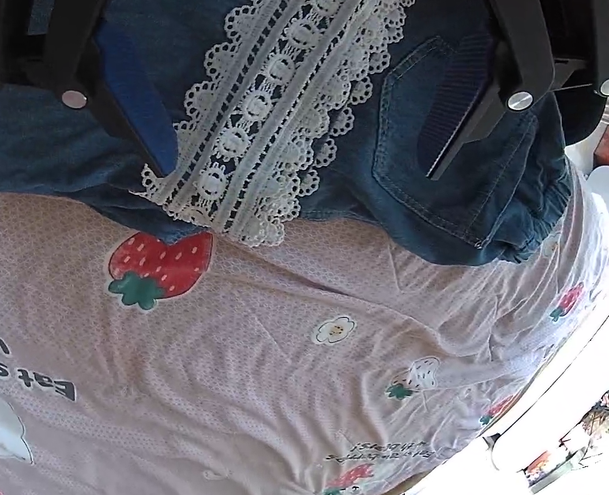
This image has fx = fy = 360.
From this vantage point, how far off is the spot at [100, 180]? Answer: About 0.14 m
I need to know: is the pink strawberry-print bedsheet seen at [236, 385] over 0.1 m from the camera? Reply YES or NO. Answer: YES
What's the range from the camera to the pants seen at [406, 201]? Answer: About 0.20 m
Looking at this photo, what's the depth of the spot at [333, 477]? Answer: About 0.47 m
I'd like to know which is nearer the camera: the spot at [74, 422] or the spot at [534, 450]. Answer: The spot at [74, 422]
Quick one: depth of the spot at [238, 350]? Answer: About 0.26 m
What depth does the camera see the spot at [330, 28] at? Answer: About 0.14 m
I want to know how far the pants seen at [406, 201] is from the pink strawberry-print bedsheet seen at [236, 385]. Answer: About 0.20 m
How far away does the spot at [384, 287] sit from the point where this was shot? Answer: About 0.28 m
